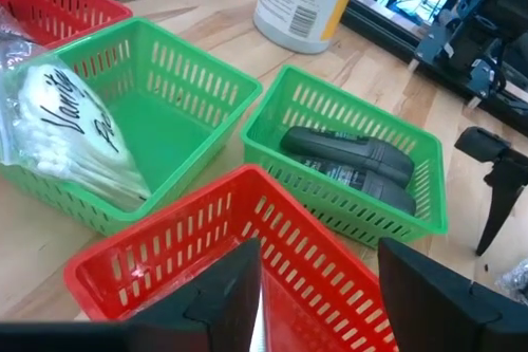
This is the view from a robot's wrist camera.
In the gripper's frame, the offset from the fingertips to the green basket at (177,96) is 0.107 m to the left, 0.032 m up and 0.196 m forward.
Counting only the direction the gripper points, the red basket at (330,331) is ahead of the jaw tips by 0.074 m.
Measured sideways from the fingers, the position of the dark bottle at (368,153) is 0.049 m to the right.
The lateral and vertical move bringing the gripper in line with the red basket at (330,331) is 0.012 m to the right and 0.100 m down.
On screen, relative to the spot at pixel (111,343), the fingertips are higher.
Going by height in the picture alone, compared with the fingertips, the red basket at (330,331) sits lower.
